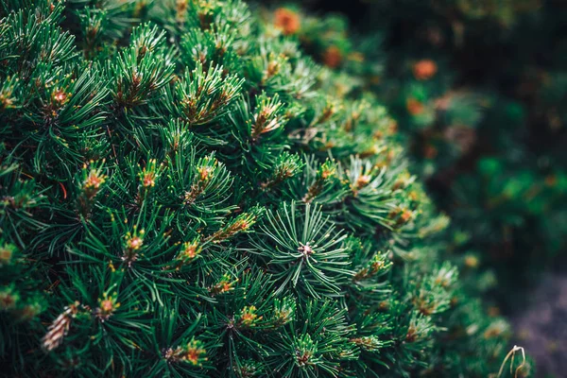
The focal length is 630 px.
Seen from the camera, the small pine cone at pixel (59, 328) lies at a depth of 44.0 centimetres.
